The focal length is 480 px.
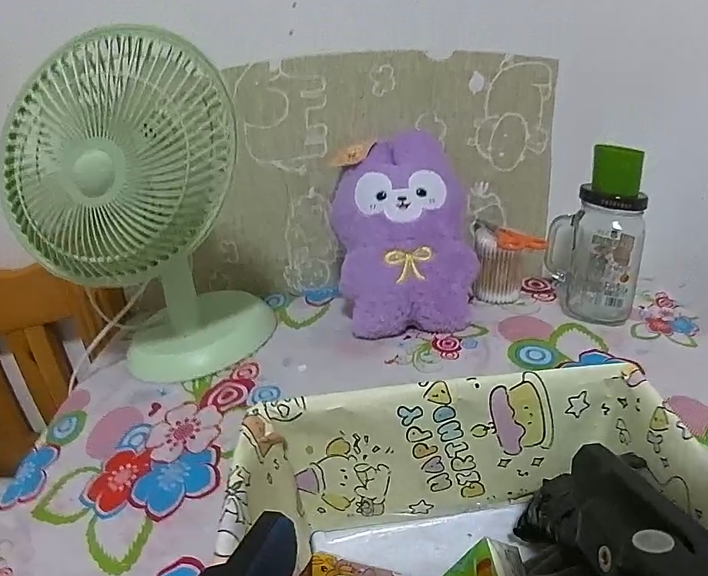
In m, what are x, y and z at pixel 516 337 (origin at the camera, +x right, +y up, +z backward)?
(0.155, -0.045, -0.433)

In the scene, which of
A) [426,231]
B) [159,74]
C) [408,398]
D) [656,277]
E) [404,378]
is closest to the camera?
[408,398]

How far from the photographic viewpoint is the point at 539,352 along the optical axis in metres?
0.405

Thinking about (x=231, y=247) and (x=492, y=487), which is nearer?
(x=492, y=487)

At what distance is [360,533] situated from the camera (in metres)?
0.230

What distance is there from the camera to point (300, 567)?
0.647 feet

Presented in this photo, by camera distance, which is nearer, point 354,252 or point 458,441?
point 458,441

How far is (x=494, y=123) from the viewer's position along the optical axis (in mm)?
515

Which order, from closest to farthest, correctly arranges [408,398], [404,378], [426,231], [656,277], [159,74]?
[408,398] < [159,74] < [404,378] < [426,231] < [656,277]

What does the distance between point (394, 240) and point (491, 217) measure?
173 millimetres

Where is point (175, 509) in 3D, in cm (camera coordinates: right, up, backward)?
(-12.8, -13.9, -28.1)

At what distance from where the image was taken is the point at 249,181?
549mm

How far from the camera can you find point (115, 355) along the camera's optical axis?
498 millimetres

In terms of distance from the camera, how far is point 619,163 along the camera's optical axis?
393 millimetres

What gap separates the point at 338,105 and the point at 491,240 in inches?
9.12

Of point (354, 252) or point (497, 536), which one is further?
point (354, 252)

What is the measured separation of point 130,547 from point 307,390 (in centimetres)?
19.4

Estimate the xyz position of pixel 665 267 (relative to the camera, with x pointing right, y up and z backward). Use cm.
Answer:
(43.0, 4.7, -56.6)

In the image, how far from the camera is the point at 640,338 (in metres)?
0.413

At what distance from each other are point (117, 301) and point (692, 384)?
0.665 metres

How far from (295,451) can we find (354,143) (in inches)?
15.70

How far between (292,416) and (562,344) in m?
0.304

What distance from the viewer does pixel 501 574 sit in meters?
0.152
